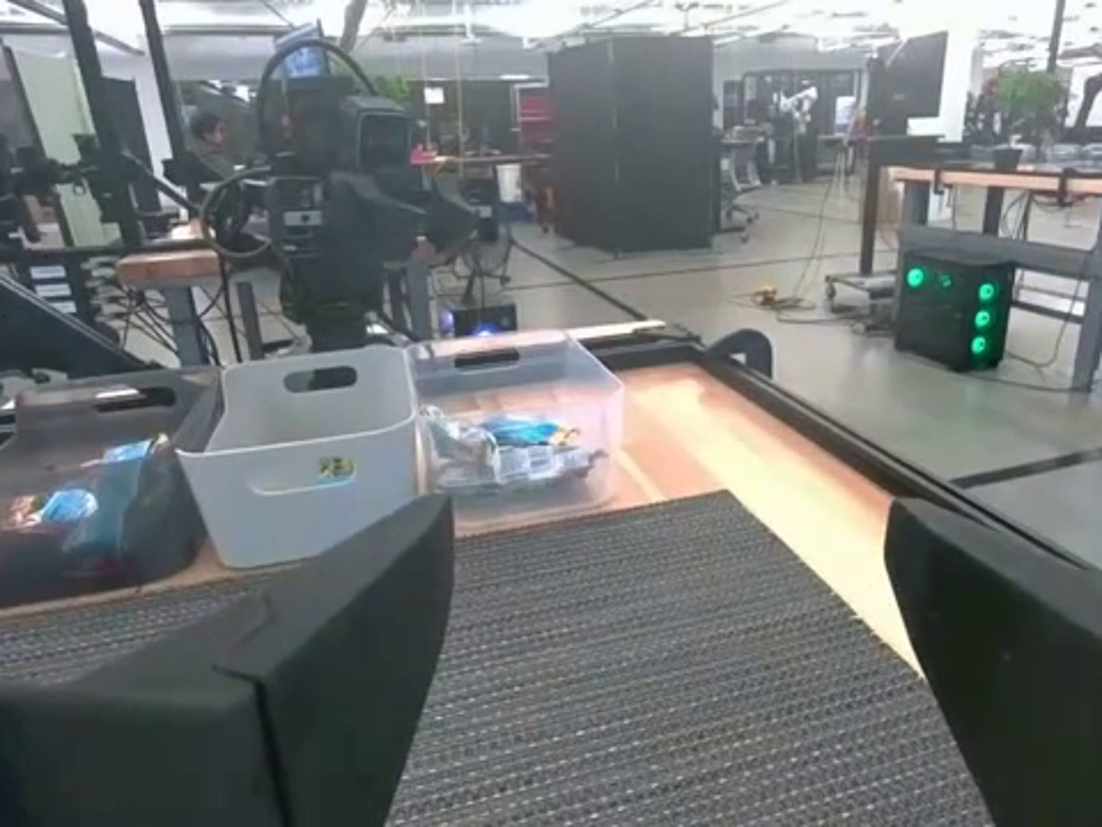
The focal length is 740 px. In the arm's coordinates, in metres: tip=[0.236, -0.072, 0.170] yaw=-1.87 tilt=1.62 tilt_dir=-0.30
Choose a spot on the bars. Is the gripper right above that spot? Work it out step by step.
Bars: at (510, 444)
Spot straight below the gripper: below the image
Offset right in the image ≈ -0.087 m
Offset up in the image ≈ 0.380 m
Image right, in the arm's axes = (cos(yaw), sin(yaw)) = (cos(-1.87), sin(-1.87)) = (-0.295, -0.956)
Image up, in the arm's axes = (-sin(yaw), cos(yaw)) = (0.956, -0.295)
Move = offset right * image right + offset up * image up = -0.087 * (-0.295, -0.956) + 0.380 * (0.956, -0.295) = (0.389, -0.029) m
Target = tip + move = (0.236, -0.072) + (0.389, -0.029) = (0.625, -0.101) m
Length of the move = sqrt(0.389^2 + (-0.029)^2) = 0.390 m
Lined up (within 0.02 m)? 0.390 >= 0.02, so no
